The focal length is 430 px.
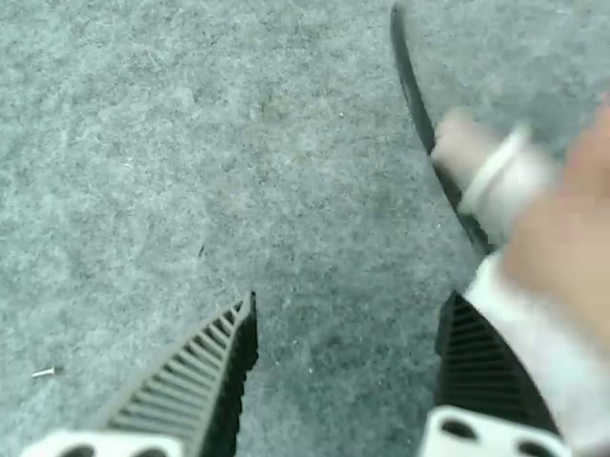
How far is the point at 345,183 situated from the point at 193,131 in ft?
0.215

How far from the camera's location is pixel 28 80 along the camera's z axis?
0.616 ft

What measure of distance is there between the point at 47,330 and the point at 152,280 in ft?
0.133

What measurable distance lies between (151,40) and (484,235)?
0.162 meters

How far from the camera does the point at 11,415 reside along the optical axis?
0.147 m

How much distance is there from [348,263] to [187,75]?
0.347ft

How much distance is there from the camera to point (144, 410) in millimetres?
81

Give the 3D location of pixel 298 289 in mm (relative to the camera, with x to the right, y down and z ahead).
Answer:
(-2, 22, 155)

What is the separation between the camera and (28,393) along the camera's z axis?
0.489ft

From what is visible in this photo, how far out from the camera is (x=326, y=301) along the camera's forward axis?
15.4cm

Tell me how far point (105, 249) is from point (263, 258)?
60mm

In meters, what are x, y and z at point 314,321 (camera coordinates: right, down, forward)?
(0.004, 0.032, 0.152)

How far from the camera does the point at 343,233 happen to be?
0.528ft

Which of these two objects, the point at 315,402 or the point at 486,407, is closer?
the point at 486,407

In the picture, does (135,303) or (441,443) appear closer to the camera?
(441,443)

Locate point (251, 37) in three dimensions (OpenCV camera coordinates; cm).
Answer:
(-2.3, -8.4, 18.9)

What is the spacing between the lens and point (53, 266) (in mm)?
162

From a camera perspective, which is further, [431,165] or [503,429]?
[431,165]

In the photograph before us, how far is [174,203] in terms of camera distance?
168 millimetres

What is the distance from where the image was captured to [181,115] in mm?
179

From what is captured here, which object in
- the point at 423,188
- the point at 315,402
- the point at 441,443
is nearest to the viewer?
the point at 441,443

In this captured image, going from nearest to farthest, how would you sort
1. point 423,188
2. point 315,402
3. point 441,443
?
point 441,443
point 315,402
point 423,188

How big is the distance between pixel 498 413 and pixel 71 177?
0.168 meters
